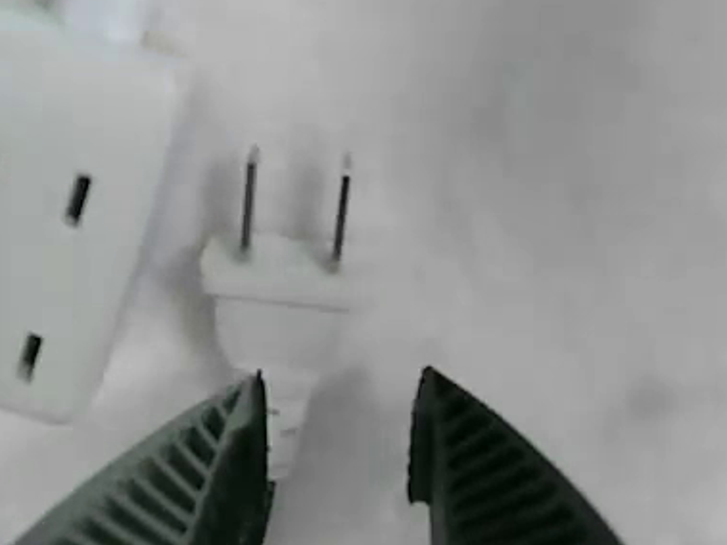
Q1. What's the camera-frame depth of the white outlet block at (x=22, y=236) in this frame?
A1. Roughly 4.8 in.

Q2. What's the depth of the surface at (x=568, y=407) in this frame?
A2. Roughly 5.9 in.

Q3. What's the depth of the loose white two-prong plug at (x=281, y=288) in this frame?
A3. Roughly 5.1 in.

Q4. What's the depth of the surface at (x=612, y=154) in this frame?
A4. Roughly 5.1 in.

